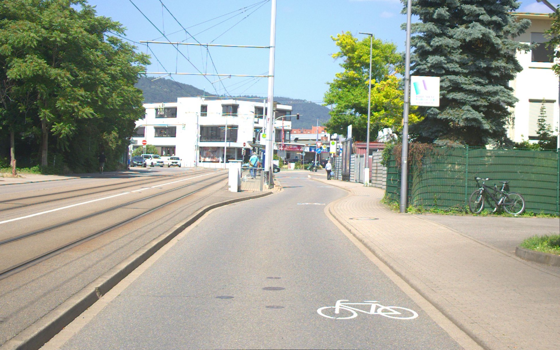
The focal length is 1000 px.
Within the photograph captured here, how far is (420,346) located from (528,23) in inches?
1342

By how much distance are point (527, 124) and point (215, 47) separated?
61.9 ft

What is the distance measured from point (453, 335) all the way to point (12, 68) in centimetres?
6206

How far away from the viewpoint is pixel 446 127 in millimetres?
35160

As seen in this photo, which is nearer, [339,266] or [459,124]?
[339,266]

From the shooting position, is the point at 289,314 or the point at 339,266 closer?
the point at 289,314

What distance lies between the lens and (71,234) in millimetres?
17240

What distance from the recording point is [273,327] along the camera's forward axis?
30.0 ft

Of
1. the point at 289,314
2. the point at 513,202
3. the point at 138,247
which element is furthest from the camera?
the point at 513,202

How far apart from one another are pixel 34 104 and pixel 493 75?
35976 millimetres

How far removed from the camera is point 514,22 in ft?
113

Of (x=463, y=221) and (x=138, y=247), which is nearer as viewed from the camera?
(x=138, y=247)

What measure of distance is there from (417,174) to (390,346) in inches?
777

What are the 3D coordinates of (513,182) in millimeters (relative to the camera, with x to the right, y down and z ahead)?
(6441, 290, 27377)

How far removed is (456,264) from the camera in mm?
14466

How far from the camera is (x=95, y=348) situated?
7960 mm

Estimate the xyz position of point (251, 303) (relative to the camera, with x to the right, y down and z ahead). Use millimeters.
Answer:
(-284, 1409, 10750)

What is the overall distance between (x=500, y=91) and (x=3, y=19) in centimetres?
3837

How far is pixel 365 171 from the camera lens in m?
72.3

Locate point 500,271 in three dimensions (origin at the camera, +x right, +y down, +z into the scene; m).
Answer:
(3.00, 1.34, 13.52)

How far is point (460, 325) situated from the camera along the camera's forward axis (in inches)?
363

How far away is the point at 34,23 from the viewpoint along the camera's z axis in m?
62.2

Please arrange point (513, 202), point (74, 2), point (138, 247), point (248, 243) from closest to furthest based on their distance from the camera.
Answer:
point (138, 247) < point (248, 243) < point (513, 202) < point (74, 2)
